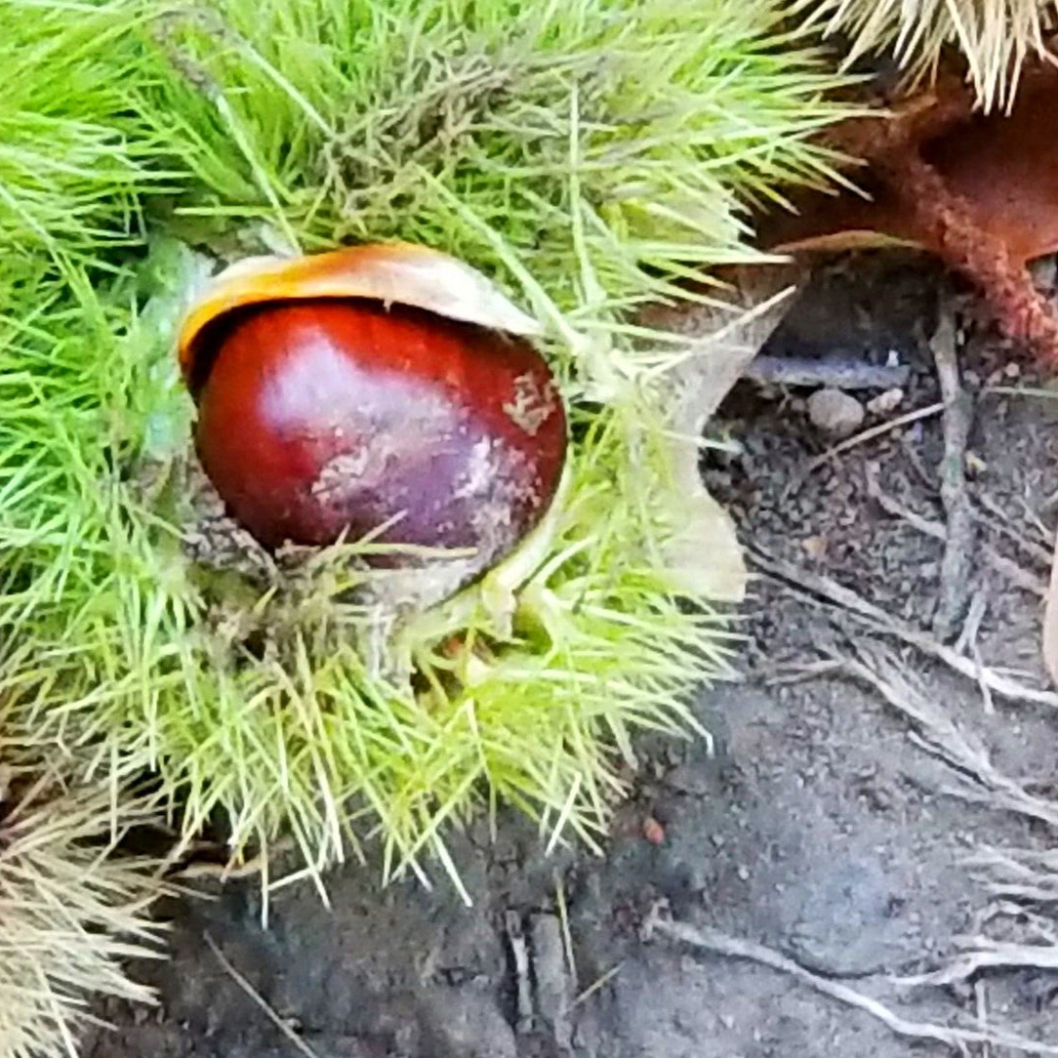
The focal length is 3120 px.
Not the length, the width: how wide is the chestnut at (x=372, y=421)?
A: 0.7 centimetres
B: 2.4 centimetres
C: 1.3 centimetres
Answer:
B
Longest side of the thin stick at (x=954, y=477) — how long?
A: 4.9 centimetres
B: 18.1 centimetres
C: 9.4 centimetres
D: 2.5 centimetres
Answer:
D
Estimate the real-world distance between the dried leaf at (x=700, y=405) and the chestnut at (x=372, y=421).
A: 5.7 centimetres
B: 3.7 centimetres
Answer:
B
